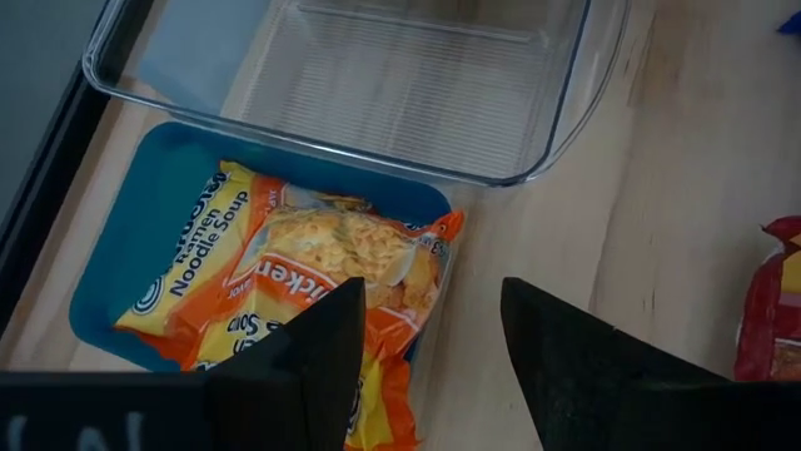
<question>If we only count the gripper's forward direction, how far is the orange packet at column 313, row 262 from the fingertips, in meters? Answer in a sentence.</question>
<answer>Moving straight along its axis, the tool tip reaches the level of the orange packet at column 313, row 262 after 0.061m.</answer>
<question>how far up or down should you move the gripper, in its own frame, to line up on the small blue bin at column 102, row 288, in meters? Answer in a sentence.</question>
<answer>The up/down offset of the small blue bin at column 102, row 288 from the tool axis, in the end effector's frame, is 0.050m down.</answer>
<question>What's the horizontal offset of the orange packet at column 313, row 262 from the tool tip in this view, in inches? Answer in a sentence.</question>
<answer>The off-center distance of the orange packet at column 313, row 262 from the gripper centerline is 1.9in left.</answer>
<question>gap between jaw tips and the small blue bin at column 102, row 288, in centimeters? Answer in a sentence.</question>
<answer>The small blue bin at column 102, row 288 sits 20.6cm from the gripper's fingertips.</answer>
